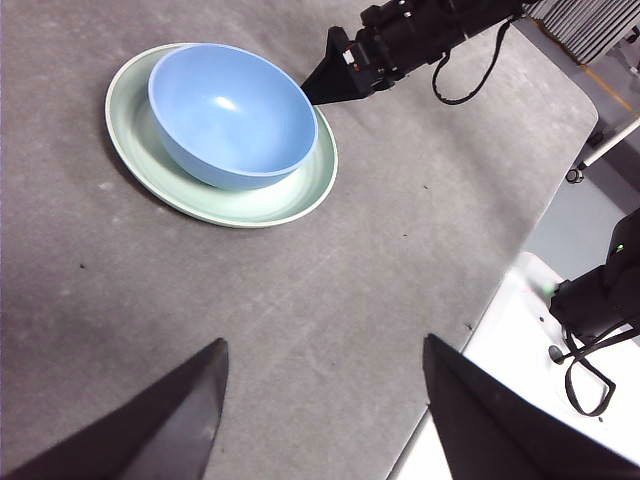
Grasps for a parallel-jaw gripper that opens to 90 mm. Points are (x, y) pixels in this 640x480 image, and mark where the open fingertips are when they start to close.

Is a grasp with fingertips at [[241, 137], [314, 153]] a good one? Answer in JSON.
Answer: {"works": true}

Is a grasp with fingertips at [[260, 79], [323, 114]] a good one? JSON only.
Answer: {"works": false, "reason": "finger_hits_object"}

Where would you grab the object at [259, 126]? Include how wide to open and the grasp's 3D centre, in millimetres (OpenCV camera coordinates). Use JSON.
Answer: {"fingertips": [[244, 135], [314, 165]], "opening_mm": 69, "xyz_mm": [-43, -82, 412]}

